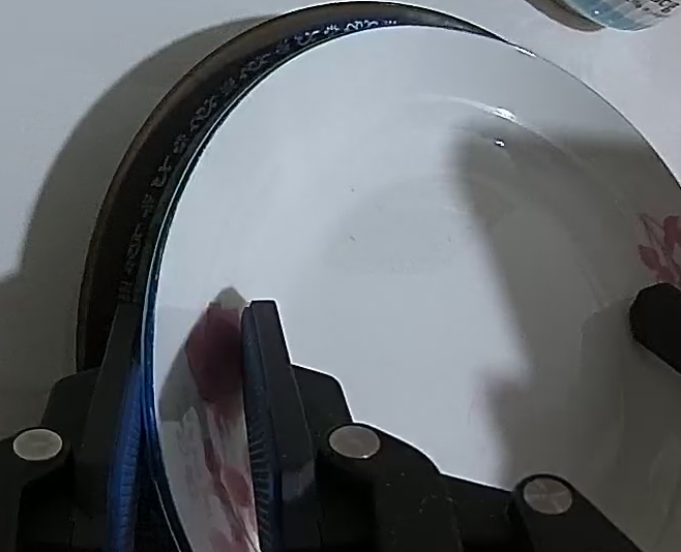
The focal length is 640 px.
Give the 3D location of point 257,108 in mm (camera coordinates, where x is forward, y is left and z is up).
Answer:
(129, 17, 35)

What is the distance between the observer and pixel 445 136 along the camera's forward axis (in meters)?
0.168

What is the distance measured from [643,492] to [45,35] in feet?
0.713

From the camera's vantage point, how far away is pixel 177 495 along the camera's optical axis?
0.097 metres

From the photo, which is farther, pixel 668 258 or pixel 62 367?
pixel 668 258

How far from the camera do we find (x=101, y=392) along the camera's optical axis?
8.9cm

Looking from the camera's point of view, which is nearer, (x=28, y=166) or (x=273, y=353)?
(x=273, y=353)

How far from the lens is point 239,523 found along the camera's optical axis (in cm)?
10.7

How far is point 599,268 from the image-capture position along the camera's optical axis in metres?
0.184

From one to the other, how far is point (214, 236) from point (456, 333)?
0.236 feet

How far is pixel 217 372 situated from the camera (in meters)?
0.119

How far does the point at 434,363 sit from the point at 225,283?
60 mm

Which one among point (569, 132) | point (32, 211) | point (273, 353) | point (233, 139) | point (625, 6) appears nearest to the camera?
point (273, 353)

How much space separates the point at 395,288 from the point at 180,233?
62 mm

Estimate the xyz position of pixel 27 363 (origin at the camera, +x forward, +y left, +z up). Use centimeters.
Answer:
(13.9, 7.3, -2.3)

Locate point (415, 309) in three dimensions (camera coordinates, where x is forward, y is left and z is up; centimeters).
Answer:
(15.9, -1.9, -0.9)

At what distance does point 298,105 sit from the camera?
13.8cm

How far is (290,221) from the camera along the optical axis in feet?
0.465

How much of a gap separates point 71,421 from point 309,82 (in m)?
0.090

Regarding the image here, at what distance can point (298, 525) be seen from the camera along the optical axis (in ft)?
0.242

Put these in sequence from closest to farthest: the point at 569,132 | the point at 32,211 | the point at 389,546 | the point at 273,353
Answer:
1. the point at 389,546
2. the point at 273,353
3. the point at 32,211
4. the point at 569,132

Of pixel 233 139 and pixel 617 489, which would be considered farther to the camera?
pixel 617 489

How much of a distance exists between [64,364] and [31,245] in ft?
0.103
